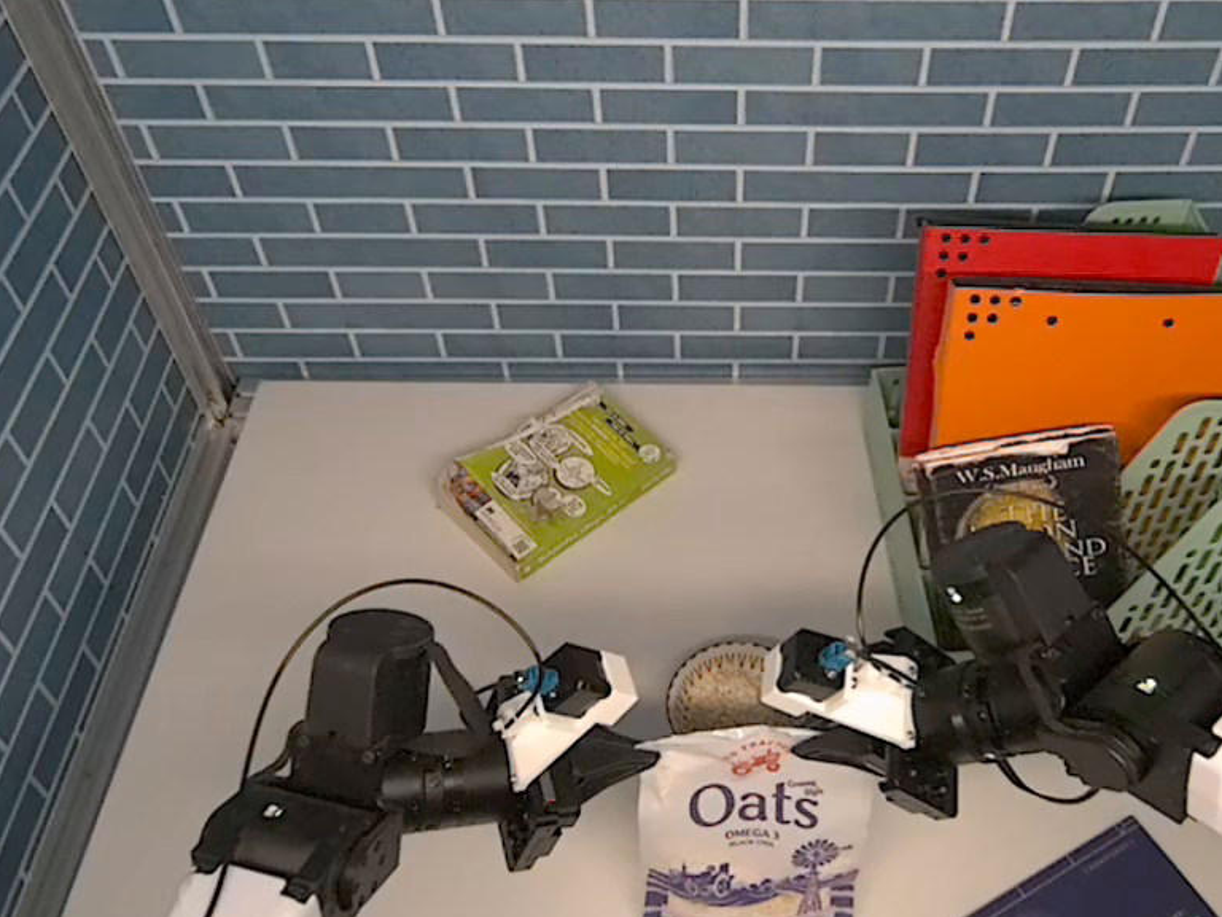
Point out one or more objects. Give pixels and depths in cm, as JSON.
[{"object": "orange folder", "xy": [1009, 360], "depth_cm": 90.4}, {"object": "green comic paperback book", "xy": [527, 491], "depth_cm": 110.7}, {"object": "red folder", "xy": [949, 257], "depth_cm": 93.5}]
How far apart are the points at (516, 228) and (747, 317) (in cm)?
24.8
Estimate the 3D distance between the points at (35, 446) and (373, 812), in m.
0.547
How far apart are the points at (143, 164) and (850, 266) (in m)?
0.658
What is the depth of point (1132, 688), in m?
0.572
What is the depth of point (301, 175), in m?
1.068
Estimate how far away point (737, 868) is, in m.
0.802
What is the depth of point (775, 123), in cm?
102.6
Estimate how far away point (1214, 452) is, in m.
0.889
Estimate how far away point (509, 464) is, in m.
1.117
